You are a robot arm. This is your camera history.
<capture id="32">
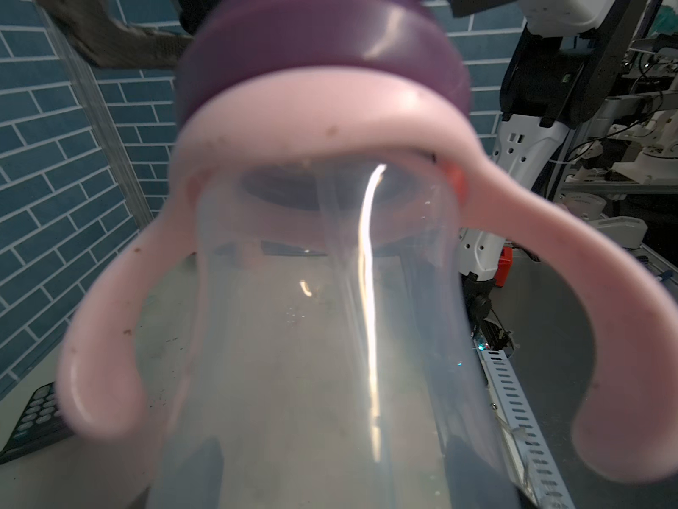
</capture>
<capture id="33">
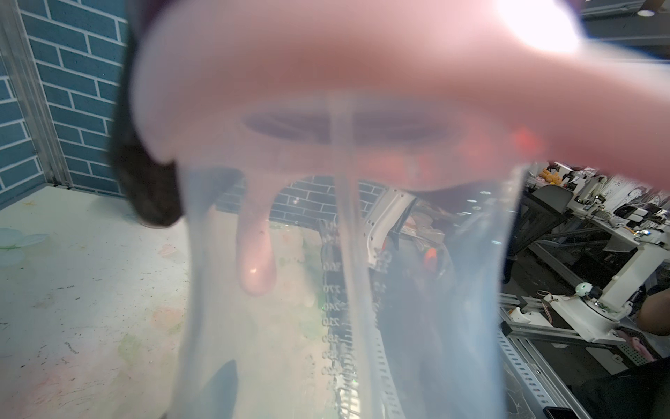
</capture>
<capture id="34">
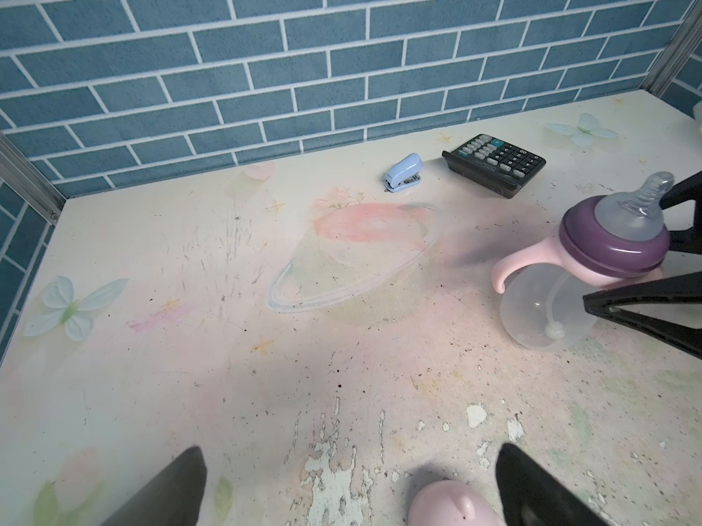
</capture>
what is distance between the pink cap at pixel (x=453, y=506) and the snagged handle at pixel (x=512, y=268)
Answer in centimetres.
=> 18.9
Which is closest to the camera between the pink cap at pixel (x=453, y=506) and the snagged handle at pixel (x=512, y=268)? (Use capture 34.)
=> pink cap
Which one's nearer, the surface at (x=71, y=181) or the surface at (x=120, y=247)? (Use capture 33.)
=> surface at (x=120, y=247)
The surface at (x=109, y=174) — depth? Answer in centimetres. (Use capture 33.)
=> 61.6
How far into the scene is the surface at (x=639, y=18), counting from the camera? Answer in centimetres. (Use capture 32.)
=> 29.3
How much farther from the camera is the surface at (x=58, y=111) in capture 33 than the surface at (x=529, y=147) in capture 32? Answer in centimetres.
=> 19.0
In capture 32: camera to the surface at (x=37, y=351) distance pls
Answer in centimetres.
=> 51.6
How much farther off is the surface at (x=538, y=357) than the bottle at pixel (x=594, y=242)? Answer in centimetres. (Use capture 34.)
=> 9.6
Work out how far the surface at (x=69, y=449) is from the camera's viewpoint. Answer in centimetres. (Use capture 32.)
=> 37.3
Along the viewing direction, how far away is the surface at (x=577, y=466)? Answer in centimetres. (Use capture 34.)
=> 25.0
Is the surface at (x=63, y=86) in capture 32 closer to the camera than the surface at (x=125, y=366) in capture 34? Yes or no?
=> no
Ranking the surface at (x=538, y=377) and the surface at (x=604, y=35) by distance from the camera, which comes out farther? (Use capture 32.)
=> surface at (x=538, y=377)
